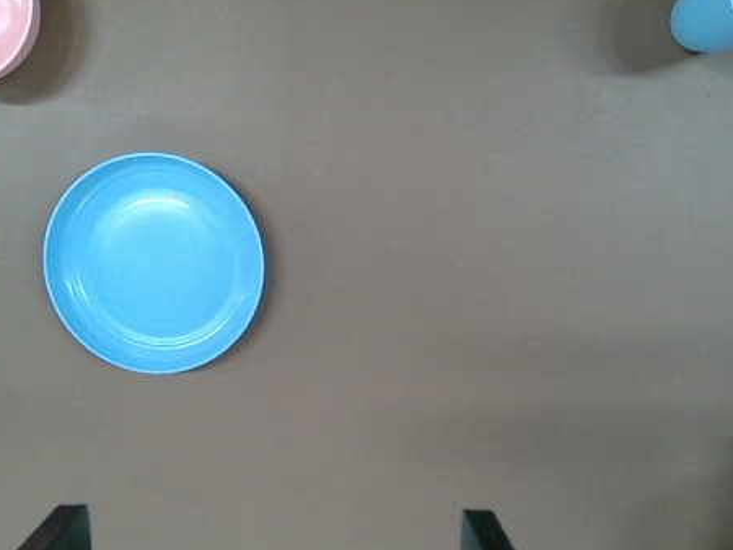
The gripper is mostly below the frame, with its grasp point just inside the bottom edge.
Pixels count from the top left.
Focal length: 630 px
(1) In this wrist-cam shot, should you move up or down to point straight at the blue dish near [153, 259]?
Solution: Up.
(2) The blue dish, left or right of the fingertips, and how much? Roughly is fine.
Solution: Left 14 cm.
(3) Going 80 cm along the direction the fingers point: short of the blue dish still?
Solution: No.
